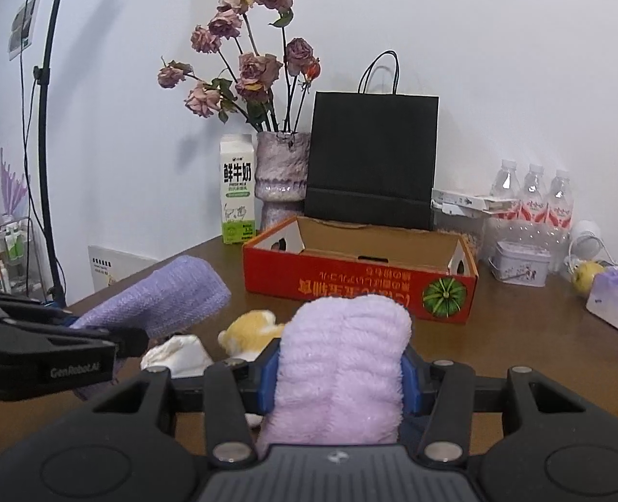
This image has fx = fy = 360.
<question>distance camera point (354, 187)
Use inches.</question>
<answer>Approximately 27.5 inches</answer>
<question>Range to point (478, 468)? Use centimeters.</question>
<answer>Approximately 4.8 centimeters</answer>
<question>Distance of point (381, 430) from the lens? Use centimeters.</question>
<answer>Approximately 10.0 centimeters</answer>
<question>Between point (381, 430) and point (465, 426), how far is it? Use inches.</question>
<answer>Approximately 1.8 inches</answer>
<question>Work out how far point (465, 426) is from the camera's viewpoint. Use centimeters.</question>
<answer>Approximately 6.1 centimeters</answer>
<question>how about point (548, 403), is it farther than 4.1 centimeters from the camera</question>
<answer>Yes</answer>
